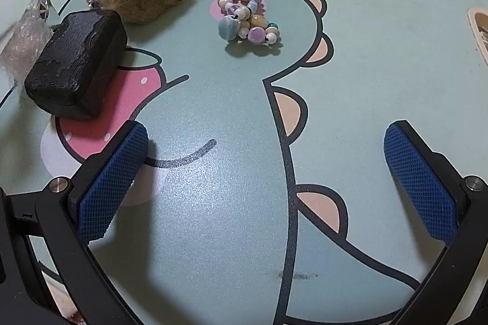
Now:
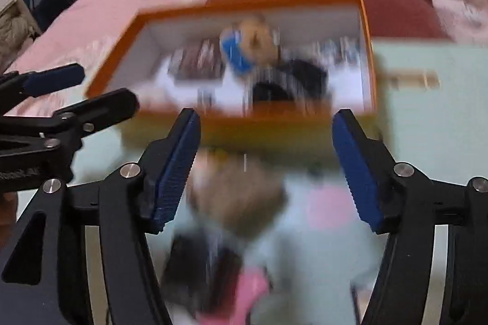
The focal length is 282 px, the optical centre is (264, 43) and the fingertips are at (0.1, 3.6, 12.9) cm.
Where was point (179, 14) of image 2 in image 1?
out of view
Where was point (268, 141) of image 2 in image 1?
out of view
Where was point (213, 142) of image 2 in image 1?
out of view
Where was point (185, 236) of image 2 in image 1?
[75, 12]
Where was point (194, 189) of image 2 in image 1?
out of view
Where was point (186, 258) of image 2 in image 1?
[70, 27]
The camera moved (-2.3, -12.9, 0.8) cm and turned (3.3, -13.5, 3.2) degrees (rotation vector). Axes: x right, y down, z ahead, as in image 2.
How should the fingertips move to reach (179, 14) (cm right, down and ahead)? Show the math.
Same point in image 1: out of view, so can't triangulate
Depth ≈ 29.2 cm
Right of the camera ≈ -9.1 cm
Down from the camera ≈ -3.1 cm
Offset = (right, down, depth) − fingertips = (-9.1, -3.1, 29.2) − (0.1, 3.6, 12.9) = (-9.2, -6.7, 16.3) cm
Would closing now pinch that exact spot? no
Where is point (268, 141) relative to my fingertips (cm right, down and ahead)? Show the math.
Same point in image 1: out of view, so can't triangulate
Depth ≈ 18.6 cm
Right of the camera ≈ 0.3 cm
Down from the camera ≈ 6.7 cm
Offset = (right, down, depth) − fingertips = (0.3, 6.7, 18.6) − (0.1, 3.6, 12.9) = (0.2, 3.1, 5.7) cm
Would closing now pinch that exact spot? no
